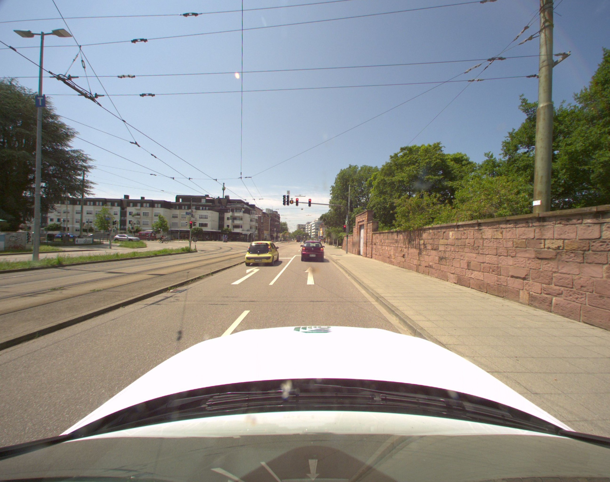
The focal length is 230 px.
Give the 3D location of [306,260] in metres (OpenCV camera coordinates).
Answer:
(-0.23, 1.49, 16.31)

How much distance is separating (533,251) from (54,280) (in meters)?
13.2

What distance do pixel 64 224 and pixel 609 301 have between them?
107022 millimetres

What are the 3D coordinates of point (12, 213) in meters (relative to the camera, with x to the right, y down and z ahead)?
(-34.85, -3.09, 26.81)

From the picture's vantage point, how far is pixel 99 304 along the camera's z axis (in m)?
5.07

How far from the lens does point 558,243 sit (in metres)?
4.30

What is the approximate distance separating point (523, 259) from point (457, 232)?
92.8 inches

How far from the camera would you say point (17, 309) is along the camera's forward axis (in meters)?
4.62

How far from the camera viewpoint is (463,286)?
6.82 meters

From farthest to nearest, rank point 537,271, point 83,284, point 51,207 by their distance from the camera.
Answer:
point 51,207 → point 83,284 → point 537,271

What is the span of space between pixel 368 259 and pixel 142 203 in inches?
3165

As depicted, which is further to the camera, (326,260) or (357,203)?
(357,203)

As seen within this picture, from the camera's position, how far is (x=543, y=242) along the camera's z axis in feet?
15.0

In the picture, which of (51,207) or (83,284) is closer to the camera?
(83,284)

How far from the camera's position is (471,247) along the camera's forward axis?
21.8ft

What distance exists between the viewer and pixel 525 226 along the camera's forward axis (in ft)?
16.4

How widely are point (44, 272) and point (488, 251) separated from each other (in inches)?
609

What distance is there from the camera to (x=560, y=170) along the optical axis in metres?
17.5

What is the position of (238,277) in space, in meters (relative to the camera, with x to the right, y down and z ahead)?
(-2.89, 1.54, 9.38)

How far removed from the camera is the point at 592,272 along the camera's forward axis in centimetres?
378

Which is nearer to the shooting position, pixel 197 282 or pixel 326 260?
pixel 197 282

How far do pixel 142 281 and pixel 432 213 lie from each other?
37.3ft

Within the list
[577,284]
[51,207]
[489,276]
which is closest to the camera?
[577,284]
